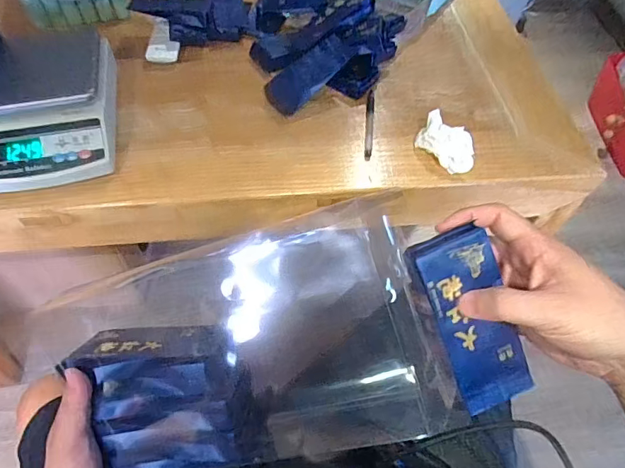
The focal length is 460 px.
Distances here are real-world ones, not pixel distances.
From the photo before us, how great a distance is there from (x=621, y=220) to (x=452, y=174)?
1.622 m

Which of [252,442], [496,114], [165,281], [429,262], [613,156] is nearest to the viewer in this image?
[429,262]

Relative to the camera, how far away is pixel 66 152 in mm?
560

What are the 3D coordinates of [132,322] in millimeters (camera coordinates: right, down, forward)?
(-482, 238, 1199)

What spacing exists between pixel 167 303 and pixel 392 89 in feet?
2.806

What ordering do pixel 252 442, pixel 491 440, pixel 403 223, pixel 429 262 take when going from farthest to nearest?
pixel 403 223 → pixel 491 440 → pixel 252 442 → pixel 429 262

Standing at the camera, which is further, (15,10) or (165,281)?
(165,281)

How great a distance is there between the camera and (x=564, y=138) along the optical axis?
2.254 feet

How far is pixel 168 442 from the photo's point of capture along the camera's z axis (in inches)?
14.69

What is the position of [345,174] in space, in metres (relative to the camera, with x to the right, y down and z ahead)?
(0.043, -0.079, 0.627)

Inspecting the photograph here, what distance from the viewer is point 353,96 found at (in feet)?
2.266

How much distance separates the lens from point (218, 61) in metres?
0.731

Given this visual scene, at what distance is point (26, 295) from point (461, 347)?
109.8 centimetres

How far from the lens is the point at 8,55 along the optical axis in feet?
1.893

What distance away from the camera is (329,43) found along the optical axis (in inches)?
27.17

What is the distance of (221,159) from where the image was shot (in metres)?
0.617

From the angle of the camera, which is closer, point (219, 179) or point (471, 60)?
point (219, 179)

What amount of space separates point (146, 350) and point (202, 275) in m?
0.858

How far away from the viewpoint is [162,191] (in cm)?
58.7

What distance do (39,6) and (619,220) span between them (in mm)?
2033

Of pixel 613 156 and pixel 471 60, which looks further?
pixel 613 156

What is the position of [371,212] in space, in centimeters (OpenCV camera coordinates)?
(7.7, -2.9, 62.6)

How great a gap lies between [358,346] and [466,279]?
30.5 centimetres
